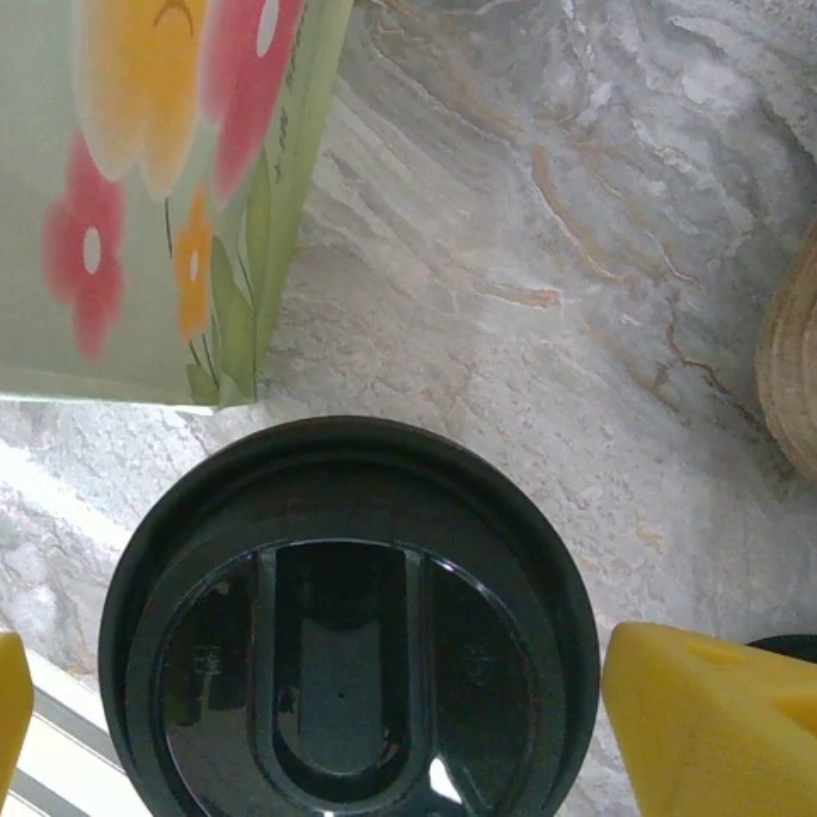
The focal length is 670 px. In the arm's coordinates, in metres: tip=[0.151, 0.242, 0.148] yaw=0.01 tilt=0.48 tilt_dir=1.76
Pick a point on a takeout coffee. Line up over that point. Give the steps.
Takeout coffee: pixel (348, 622)
Where the gripper would land: (323, 638)
Gap right in the image ≈ 0.003 m
Gap up in the image ≈ 0.002 m
Image right, in the arm's axes = (cos(yaw), sin(yaw)) = (cos(0.01), sin(0.01)) = (1.000, 0.010)
Image up, in the arm's axes = (-sin(yaw), cos(yaw)) = (-0.010, 1.000)
Move = gap right * image right + gap up * image up = 0.003 * (1.000, 0.010) + 0.002 * (-0.010, 1.000) = (0.003, 0.002) m
Target = tip + move = (0.151, 0.242) + (0.003, 0.002) = (0.154, 0.244) m
Length of the move = sqrt(0.003^2 + 0.002^2) = 0.004 m
Lined up before the move (within 0.02 m)? 0.004 < 0.02, so yes
